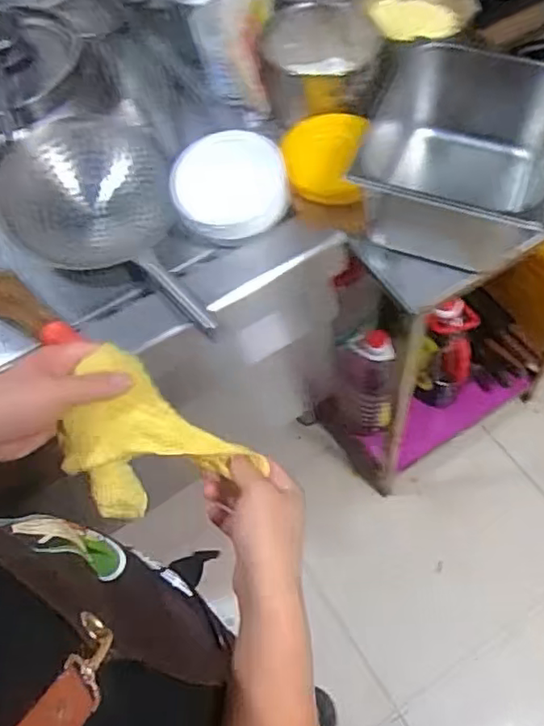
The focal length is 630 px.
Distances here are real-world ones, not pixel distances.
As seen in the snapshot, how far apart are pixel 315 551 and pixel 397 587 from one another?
0.23m

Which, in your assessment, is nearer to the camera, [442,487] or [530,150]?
[530,150]

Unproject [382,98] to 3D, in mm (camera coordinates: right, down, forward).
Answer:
(184, -438, 1058)

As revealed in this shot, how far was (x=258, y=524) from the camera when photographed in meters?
0.48

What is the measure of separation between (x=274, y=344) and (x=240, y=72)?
0.47 metres

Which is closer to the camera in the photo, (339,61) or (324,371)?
(339,61)

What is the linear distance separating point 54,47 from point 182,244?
54.4 cm

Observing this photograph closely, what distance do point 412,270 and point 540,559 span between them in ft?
2.95

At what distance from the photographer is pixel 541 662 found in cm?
134.1

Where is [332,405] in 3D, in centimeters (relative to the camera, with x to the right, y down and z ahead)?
(15.3, 10.9, 157.5)

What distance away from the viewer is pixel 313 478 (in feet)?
5.41

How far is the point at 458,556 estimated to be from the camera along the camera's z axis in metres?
1.51

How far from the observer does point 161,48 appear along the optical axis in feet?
4.02

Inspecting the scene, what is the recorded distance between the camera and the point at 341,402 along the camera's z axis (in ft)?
5.11

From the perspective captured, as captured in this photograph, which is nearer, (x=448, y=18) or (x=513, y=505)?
(x=448, y=18)

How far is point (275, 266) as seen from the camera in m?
1.00

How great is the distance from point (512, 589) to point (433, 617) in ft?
0.66

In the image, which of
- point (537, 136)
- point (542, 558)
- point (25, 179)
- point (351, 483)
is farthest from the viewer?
point (351, 483)

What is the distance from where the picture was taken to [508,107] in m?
1.01

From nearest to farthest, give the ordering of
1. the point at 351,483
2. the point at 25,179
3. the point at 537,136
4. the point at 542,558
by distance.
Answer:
1. the point at 537,136
2. the point at 25,179
3. the point at 542,558
4. the point at 351,483

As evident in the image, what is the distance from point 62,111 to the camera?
1.16 metres

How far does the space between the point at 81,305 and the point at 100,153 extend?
27.0cm

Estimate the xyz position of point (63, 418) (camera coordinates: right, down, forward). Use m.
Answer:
(-0.169, 0.046, 0.520)
